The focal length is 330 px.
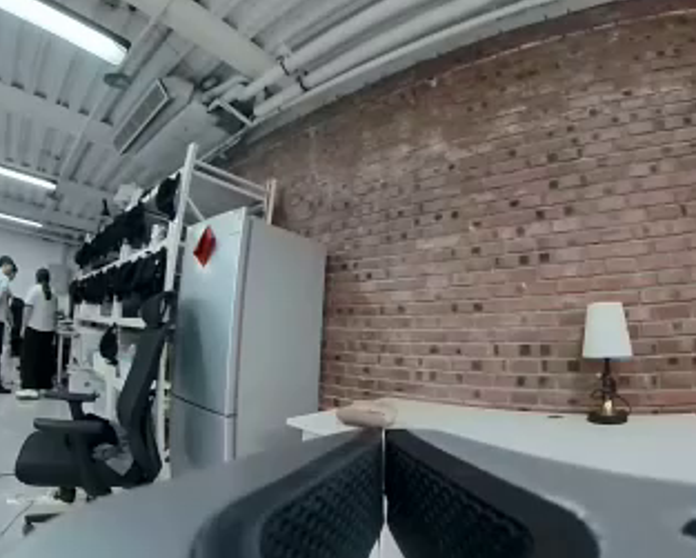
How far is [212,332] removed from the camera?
1348 mm

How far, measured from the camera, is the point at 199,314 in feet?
4.704

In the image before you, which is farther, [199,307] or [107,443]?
[199,307]

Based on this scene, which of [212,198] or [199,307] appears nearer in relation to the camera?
[199,307]

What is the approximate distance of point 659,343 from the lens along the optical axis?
860mm

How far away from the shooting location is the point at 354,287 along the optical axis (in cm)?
168.7

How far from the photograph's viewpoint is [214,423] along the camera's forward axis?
125.5 centimetres

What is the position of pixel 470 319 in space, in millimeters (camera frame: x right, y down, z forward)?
(495, 165, 1302)

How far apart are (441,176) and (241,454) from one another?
1487mm

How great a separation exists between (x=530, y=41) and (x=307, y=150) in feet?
4.734

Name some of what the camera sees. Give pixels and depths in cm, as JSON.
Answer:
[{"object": "case", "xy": [361, 416], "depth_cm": 94.8}]

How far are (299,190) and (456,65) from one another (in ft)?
3.877

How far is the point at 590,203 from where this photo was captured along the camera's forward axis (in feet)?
3.499

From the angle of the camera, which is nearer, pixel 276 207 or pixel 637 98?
pixel 637 98

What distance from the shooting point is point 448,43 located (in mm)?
1529

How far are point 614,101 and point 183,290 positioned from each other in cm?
210.7

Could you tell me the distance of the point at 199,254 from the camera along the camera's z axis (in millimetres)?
1459

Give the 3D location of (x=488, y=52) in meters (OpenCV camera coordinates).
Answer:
(0.698, -1.158, 1.414)
